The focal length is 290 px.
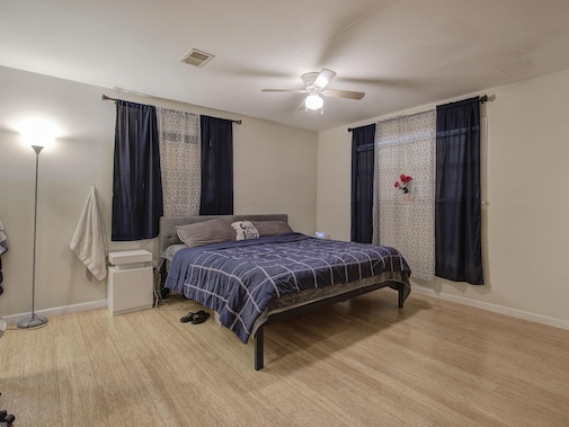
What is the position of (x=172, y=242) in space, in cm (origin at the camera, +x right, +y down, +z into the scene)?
(-151, 39, 404)

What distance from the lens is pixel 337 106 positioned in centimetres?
420

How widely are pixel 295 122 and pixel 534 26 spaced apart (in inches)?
134

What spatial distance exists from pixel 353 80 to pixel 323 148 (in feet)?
7.94

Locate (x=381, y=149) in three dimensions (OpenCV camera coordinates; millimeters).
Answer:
(1584, -1049, 4618)

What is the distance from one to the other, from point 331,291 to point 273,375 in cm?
93

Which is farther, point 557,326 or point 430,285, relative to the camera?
point 430,285

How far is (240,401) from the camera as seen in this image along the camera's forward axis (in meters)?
1.91

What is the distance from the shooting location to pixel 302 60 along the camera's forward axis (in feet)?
9.22

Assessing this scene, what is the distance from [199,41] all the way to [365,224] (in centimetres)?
350

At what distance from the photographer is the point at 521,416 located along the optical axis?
1.72 meters

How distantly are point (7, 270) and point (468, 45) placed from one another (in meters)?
5.07

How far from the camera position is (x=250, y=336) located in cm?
224

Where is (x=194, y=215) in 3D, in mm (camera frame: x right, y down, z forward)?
(-1323, 26, 4356)

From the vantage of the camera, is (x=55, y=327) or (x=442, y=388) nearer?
(x=442, y=388)

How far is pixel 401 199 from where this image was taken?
4.39 meters

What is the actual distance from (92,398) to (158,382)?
1.26ft

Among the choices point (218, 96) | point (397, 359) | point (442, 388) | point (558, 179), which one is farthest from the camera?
point (218, 96)

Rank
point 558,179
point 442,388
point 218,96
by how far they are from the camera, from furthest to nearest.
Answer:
point 218,96, point 558,179, point 442,388

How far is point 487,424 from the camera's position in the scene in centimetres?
167

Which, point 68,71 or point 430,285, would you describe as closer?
point 68,71

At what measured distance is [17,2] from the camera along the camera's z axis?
2.13 meters

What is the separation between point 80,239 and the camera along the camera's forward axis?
3.47 metres
